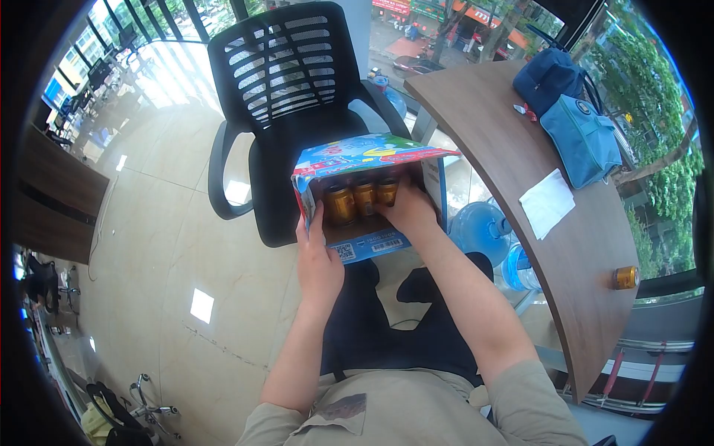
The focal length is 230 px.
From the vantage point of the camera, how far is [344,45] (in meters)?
0.52

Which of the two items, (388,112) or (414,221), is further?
(388,112)

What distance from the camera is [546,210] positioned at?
36.2cm

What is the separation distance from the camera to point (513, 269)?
979 mm

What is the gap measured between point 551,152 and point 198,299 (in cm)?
161.8

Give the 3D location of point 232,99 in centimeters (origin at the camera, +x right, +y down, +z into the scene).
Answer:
(-40.1, -39.2, 54.4)

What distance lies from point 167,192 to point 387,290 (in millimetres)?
1529

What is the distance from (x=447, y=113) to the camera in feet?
1.33

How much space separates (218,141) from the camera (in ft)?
1.90

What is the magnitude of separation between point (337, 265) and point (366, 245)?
0.09m

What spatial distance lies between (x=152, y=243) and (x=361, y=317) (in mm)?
1517

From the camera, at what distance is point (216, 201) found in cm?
55.9

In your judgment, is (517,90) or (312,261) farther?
(517,90)

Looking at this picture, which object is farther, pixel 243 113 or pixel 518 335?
pixel 243 113

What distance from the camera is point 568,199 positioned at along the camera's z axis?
37.1 cm

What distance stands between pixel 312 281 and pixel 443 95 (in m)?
0.46

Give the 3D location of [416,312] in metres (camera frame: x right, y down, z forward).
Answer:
(0.259, 0.408, 1.010)

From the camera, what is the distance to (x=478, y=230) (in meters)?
0.77

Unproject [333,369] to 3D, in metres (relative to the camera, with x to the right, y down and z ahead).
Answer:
(-0.062, 0.312, 0.422)

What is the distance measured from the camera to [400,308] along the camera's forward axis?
3.285ft

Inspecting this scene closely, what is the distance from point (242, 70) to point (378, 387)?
34.05 inches

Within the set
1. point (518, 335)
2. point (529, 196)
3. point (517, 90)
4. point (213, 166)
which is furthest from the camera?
point (213, 166)

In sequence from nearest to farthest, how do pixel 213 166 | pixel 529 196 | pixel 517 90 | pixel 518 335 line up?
1. pixel 518 335
2. pixel 529 196
3. pixel 517 90
4. pixel 213 166
